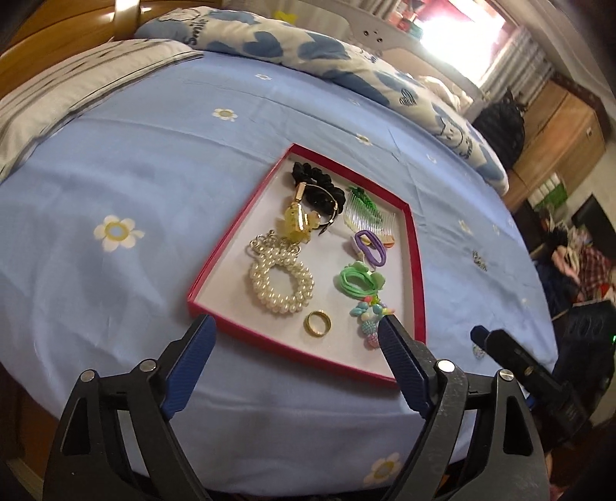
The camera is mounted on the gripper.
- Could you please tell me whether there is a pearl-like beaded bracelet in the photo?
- Yes, there is.
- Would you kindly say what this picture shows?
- It shows a gripper in front of a red-rimmed white box of hair accessories and jewellery on a blue floral bedsheet.
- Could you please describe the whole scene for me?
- A shallow white box with a red rim sits on a bed covered with a blue, flower-patterned sheet, and it holds hair accessories and jewellery such as a pearly bracelet, a gold-coloured ring and colourful bands. Two dark gripper fingers reach in from the bottom of the view. A patterned blue and white blanket lies across the far side of the bed, with a bright window and wooden furniture in the background.
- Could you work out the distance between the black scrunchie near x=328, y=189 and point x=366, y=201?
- 7.1 cm.
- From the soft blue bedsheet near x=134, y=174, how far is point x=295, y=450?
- 32.3 cm.
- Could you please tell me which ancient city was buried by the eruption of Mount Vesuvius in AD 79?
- Pompeii was buried by that eruption, along with nearby towns such as Herculaneum.
